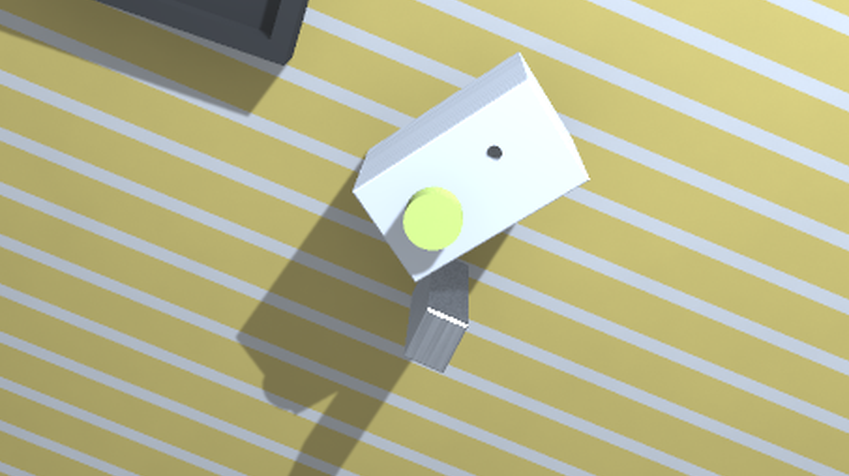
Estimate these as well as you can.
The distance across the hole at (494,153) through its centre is 0.2 inches.
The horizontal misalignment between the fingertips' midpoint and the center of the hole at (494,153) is 1.6 inches.
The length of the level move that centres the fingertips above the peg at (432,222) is 0.6 inches.
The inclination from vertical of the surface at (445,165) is 90°.
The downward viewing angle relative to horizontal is 71°.
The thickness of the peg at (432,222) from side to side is 0.7 inches.
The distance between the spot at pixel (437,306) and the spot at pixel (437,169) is 1.8 inches.
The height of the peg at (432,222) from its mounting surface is 0.3 inches.
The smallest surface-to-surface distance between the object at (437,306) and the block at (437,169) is 0.3 inches.
